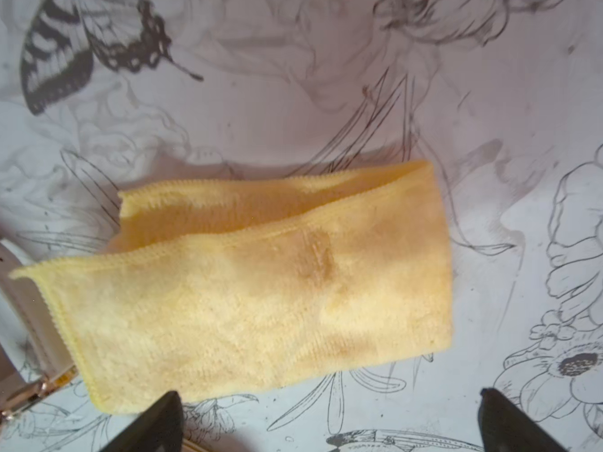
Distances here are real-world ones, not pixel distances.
Between the spot at (9, 354) and the spot at (224, 404), how far is it? about 0.106 metres
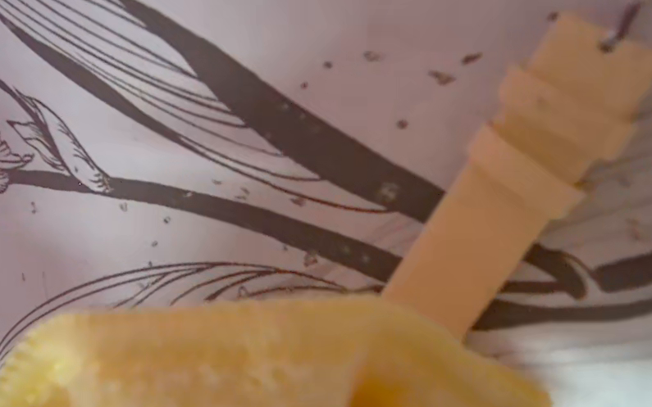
Between the spot at (357, 128) and the spot at (547, 15), how far is it? about 0.035 metres
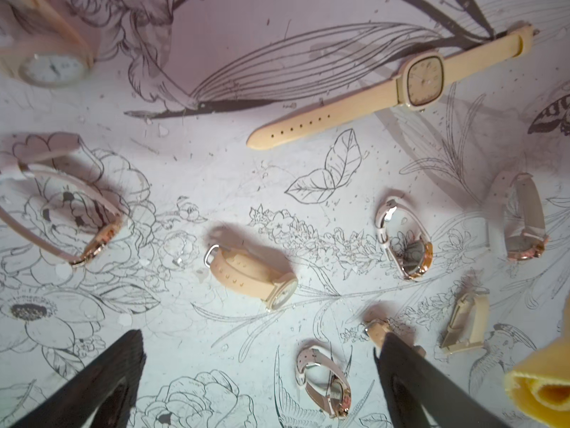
Between the spot at (99, 301) and the spot at (27, 267), how far is it? about 0.052 metres
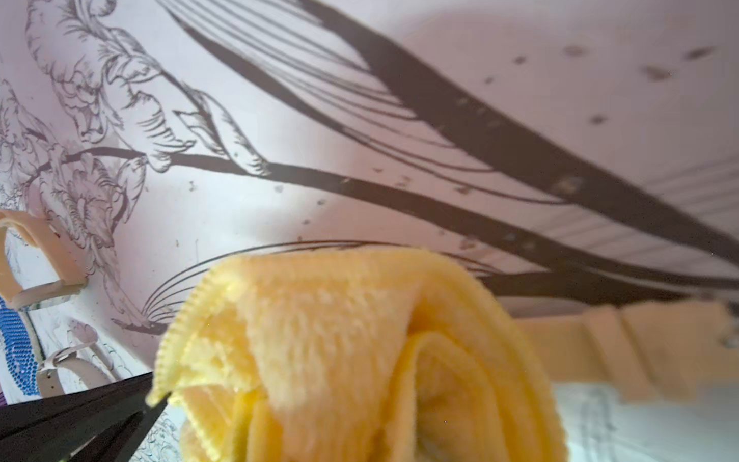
Between the spot at (24, 227) and the spot at (89, 7), how far is it? about 0.142 metres
